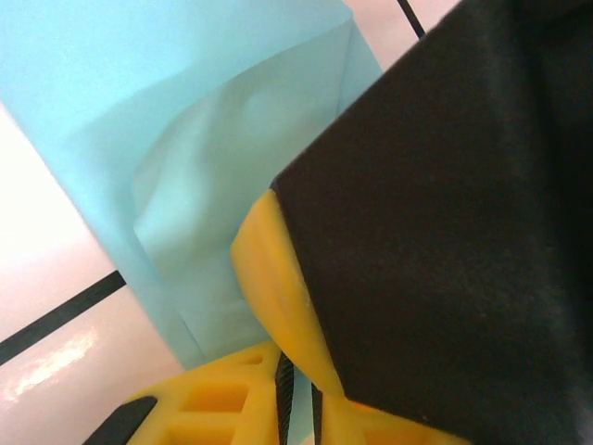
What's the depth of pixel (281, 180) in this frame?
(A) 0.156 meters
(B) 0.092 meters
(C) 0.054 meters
(C)
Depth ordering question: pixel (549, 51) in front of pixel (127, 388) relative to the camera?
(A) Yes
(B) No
(A)
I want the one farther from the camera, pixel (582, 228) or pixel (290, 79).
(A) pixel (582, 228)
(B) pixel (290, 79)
(B)
